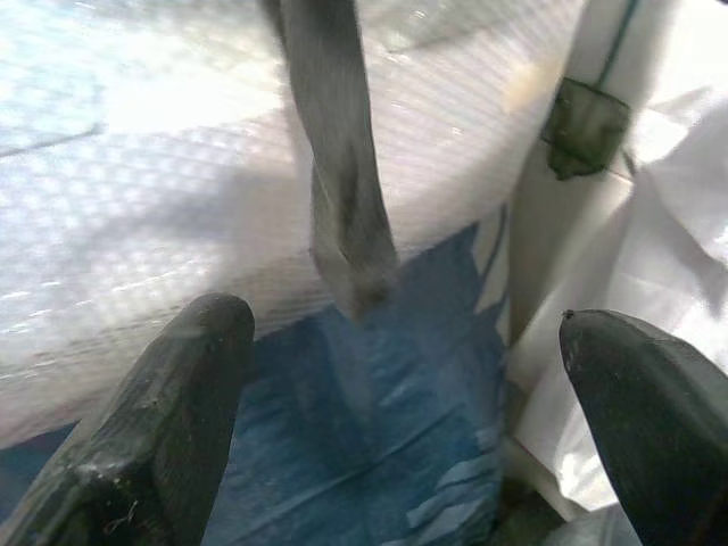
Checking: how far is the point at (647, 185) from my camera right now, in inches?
around 16.8 inches
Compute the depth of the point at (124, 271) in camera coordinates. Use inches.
around 8.6 inches
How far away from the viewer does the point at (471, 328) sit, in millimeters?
around 485 millimeters
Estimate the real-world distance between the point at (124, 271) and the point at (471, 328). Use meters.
around 0.353 meters
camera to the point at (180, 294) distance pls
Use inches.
around 9.7 inches
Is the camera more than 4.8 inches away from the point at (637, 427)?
no
